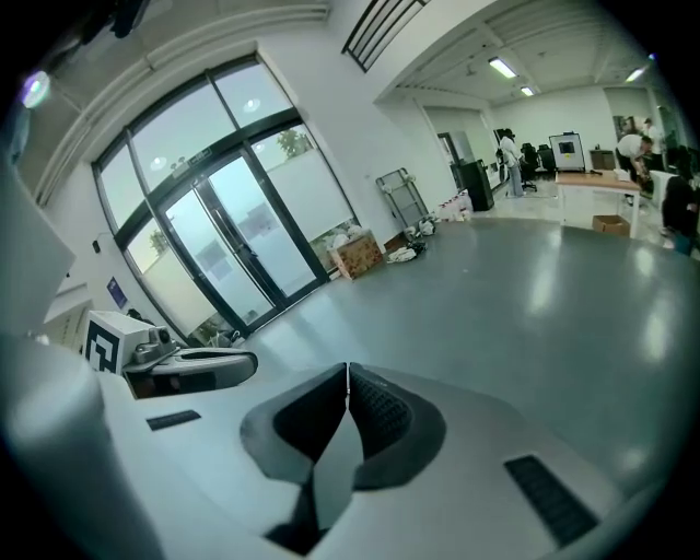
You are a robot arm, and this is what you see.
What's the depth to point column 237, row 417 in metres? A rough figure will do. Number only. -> 1.0
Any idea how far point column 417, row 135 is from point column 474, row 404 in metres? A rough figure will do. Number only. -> 3.8
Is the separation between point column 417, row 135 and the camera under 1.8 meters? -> nope
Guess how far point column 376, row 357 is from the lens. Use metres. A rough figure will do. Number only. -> 1.1
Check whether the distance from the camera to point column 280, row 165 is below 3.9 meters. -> yep
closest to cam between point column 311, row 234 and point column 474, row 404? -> point column 474, row 404
